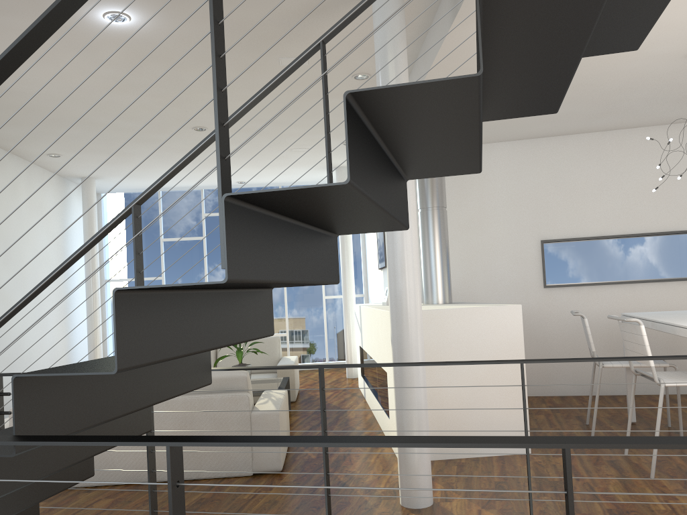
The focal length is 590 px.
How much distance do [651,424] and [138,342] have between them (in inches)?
145

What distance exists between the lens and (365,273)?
7.76 m

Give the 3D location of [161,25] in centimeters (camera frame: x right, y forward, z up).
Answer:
(-95, 309, 129)

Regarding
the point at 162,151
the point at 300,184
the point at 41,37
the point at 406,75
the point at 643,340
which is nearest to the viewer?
the point at 41,37

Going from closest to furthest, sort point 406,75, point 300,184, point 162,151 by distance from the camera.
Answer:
point 406,75 → point 162,151 → point 300,184

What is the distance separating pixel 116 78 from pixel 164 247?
13.5 feet

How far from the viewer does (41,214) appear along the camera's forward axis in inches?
236

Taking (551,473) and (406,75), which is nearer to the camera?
(406,75)

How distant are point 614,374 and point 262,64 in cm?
369

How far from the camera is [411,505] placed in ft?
8.58

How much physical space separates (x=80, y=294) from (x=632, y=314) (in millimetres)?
5785

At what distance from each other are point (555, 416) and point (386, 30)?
2963mm

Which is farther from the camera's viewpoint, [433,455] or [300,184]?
[300,184]

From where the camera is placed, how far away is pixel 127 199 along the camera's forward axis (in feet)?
25.2

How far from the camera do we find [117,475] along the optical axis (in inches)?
125

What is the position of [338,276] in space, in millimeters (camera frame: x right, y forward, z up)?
(-17, 2010, -12)

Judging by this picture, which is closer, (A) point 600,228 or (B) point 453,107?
(B) point 453,107

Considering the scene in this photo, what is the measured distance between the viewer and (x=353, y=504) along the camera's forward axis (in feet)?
8.87

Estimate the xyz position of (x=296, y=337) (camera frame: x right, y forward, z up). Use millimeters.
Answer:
(-615, 7735, -840)

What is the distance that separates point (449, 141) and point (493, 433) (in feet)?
7.61

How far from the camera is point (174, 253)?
303 inches

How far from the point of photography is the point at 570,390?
5.00 m

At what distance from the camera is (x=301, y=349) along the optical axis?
7734mm
